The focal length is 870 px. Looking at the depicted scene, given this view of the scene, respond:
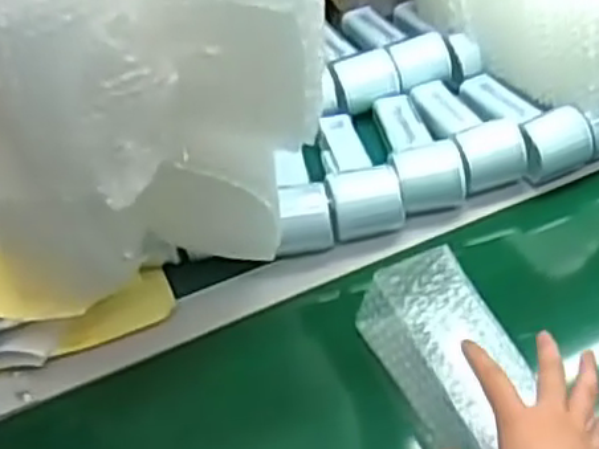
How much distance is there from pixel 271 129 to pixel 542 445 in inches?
10.66

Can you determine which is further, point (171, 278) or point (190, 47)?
point (171, 278)

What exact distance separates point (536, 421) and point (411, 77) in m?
0.48

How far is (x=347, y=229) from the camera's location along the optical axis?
754mm

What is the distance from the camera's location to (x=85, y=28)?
53.5cm

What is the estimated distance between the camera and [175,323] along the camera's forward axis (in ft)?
2.38

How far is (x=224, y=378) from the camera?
845 millimetres

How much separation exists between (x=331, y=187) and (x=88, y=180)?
0.768 feet

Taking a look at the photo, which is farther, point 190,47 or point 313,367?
point 313,367

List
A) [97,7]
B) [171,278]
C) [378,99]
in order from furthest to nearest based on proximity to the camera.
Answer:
[378,99], [171,278], [97,7]

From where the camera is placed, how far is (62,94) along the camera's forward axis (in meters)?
0.54

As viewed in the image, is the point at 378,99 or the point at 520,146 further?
the point at 378,99

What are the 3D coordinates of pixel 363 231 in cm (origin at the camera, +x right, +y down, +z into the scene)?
(5.6, 0.6, 75.8)

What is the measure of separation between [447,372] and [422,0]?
485 millimetres

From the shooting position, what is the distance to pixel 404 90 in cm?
87.9

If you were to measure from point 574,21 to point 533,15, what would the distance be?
0.05 metres

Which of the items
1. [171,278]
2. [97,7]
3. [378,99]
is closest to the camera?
[97,7]

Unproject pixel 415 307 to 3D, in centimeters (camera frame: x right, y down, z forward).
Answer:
(8.6, 6.1, 64.2)

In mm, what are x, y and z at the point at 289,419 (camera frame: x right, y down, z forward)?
(-10, 198, 889)

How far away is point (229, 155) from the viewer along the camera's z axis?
616 millimetres

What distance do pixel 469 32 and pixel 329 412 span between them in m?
0.41

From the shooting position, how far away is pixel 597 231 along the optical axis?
2.958ft

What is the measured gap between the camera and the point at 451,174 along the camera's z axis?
29.84 inches
